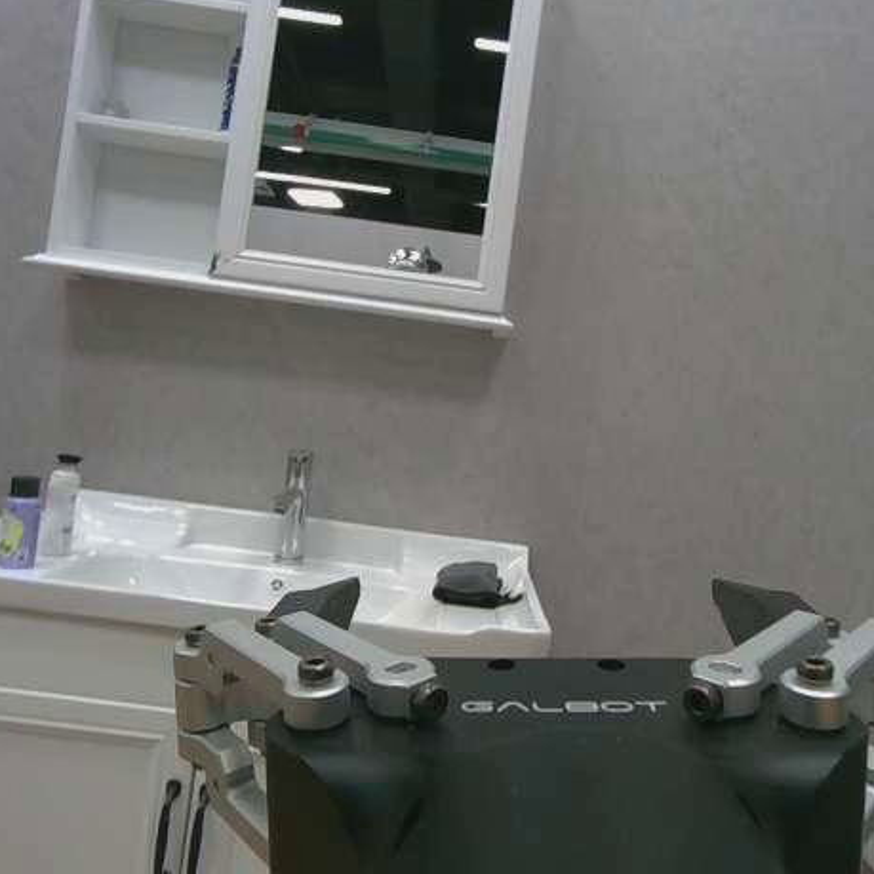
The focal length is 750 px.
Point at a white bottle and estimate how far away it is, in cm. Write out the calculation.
Location: (63, 484)
Edges: (53, 554), (68, 454)
Size in the image = sqrt((68 - 53)^2 + (554 - 454)^2) = 101 px
Real size ≈ 14.3 cm
Distance from the camera = focal length * real size / size in the image = 750 * 14.3 / 101 = 106.2 cm
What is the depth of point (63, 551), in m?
1.06
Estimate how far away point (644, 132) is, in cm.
130.3
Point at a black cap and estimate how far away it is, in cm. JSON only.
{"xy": [25, 488], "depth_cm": 96.4}
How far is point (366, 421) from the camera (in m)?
1.30
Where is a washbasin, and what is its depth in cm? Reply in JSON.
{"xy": [153, 560], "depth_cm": 111.9}
